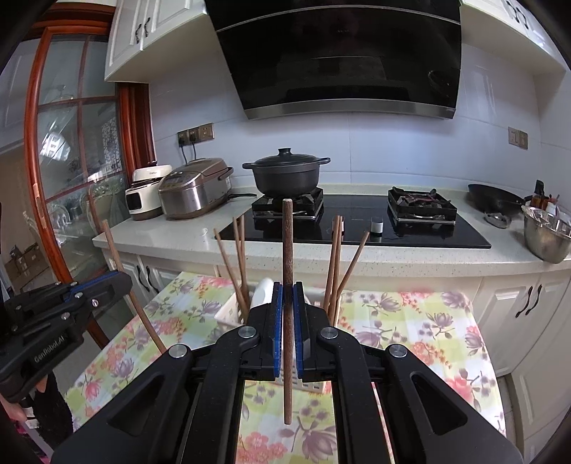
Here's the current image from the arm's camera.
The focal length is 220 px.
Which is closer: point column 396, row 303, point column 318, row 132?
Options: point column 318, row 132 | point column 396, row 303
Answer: point column 396, row 303
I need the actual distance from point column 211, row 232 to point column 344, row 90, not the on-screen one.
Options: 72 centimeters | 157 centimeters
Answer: 72 centimeters
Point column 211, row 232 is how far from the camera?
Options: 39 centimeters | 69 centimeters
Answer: 69 centimeters
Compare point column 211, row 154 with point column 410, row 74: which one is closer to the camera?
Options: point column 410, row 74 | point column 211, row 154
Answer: point column 410, row 74
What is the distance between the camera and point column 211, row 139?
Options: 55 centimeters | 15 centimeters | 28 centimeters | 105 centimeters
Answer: 105 centimeters
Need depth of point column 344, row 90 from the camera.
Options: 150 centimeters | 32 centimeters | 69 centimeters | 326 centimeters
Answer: 69 centimeters
